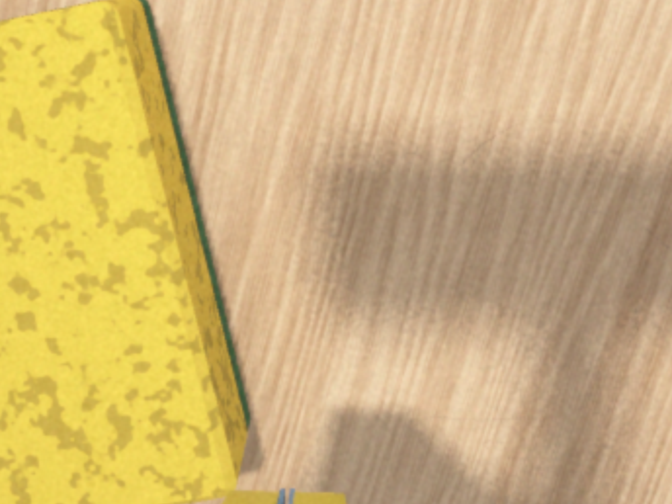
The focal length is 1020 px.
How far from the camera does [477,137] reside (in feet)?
0.709

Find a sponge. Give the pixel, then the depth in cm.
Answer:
(24, 268), 19.4 cm

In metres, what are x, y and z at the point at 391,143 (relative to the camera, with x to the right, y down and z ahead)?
(0.012, -0.023, 0.217)

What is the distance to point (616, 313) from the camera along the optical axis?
0.228 metres

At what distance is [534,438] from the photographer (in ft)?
0.778

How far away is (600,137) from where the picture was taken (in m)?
0.216

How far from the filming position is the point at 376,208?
0.726ft

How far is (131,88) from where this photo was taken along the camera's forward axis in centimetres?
18.4

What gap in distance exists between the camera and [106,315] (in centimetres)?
19.6

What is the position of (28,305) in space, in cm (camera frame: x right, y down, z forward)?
(-5.8, 1.0, 19.6)

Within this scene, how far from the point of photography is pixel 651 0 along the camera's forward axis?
0.678 feet
